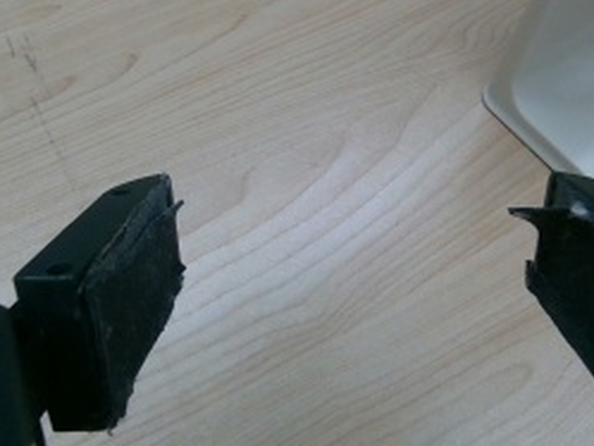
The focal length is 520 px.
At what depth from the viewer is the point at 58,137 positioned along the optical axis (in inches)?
9.73

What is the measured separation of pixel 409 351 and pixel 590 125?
14.3 cm

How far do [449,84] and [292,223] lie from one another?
117mm

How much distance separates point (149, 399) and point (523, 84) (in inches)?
8.38

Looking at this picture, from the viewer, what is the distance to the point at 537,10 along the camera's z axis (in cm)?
21.1

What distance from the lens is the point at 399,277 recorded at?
0.211 meters

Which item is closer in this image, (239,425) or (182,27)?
(239,425)

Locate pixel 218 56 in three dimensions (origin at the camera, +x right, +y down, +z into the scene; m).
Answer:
(-0.041, -0.088, 0.276)

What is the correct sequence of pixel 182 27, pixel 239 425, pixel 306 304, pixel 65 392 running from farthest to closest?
1. pixel 182 27
2. pixel 306 304
3. pixel 239 425
4. pixel 65 392

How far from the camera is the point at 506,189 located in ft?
0.765

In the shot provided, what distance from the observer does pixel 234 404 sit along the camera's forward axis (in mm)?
186

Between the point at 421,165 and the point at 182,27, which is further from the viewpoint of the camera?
the point at 182,27

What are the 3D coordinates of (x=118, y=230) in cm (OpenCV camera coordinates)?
(-2.9, 0.1, 8.5)

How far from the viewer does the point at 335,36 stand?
0.284 m

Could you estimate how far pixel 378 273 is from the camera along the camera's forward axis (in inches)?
8.35

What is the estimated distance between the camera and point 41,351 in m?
0.076

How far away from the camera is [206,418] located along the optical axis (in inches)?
7.24

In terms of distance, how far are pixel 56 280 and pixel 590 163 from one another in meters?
0.230

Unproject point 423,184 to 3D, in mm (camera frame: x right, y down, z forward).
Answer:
(58, -17, 235)

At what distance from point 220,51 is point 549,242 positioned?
8.73 inches

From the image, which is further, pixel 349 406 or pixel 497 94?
pixel 497 94

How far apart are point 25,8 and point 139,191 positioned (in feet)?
0.839

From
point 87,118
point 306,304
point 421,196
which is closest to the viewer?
point 306,304
